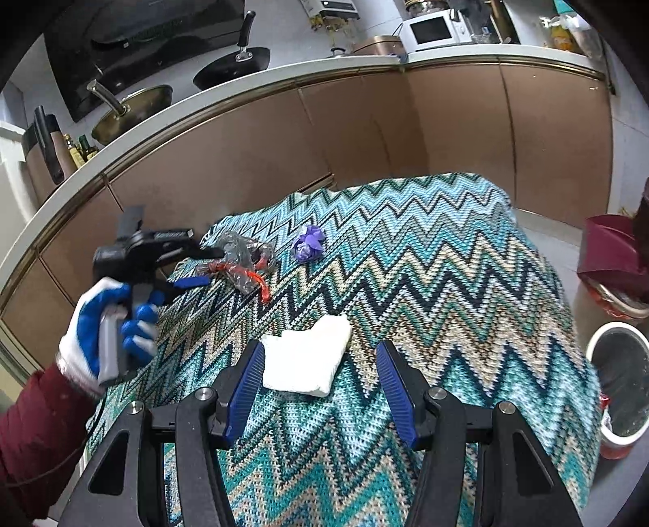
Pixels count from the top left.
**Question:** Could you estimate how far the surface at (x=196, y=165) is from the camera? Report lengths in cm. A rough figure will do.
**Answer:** 50cm, roughly.

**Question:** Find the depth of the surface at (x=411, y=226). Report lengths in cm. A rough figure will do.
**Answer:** Close to 29cm.

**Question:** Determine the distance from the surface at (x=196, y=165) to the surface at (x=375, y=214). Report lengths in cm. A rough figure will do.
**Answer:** Close to 44cm.

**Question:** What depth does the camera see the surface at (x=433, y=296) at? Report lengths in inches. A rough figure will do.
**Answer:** Around 8in.

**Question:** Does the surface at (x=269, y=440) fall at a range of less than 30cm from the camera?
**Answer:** Yes.

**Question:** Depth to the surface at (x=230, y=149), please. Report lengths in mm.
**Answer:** I'd say 534mm.

